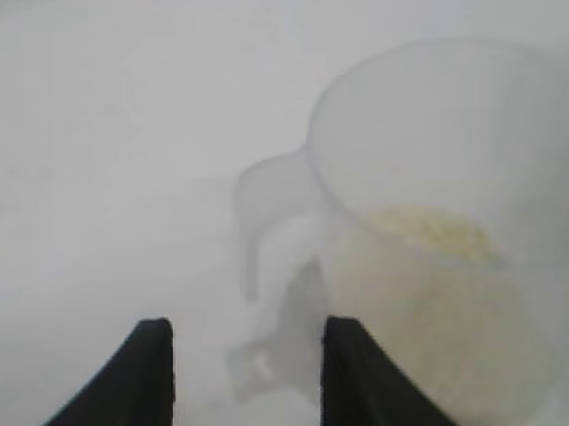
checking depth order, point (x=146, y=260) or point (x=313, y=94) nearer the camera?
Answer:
point (x=146, y=260)
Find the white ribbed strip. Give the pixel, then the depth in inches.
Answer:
Not in this picture.
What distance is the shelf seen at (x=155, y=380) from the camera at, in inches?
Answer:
Not in this picture.
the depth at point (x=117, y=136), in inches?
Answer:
10.4
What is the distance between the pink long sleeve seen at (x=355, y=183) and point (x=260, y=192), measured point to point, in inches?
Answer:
No pink long sleeve in view.
